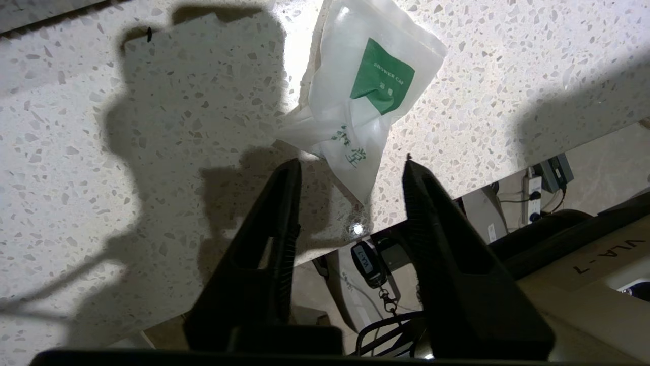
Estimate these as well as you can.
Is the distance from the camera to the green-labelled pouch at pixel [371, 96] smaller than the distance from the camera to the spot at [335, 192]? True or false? true
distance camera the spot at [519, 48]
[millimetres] 177 mm
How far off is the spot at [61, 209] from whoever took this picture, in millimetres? 161 mm
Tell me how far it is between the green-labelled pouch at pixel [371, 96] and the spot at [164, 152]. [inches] 4.1 in
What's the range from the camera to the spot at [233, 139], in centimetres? 16.5 cm
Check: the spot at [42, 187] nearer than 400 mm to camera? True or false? true
